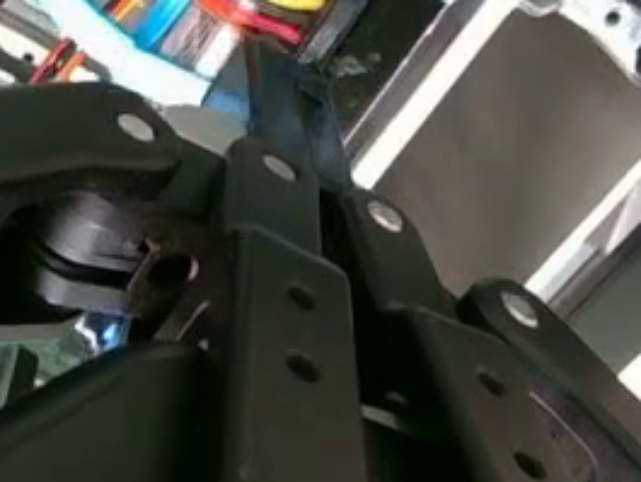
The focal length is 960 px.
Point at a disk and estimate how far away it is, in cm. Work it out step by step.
Pixel: (359, 25)
Edges: (346, 30), (395, 66)
Span in pixels = √((395 − 346)² + (66 − 30)²) = 61 px
Physical span ≈ 1.2 cm
Depth = focal length × physical span ÷ span in pixels = 960 × 1.2 ÷ 61 = 18.9 cm
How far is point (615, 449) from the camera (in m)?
0.098
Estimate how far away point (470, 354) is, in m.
0.096
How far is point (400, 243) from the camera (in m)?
0.124
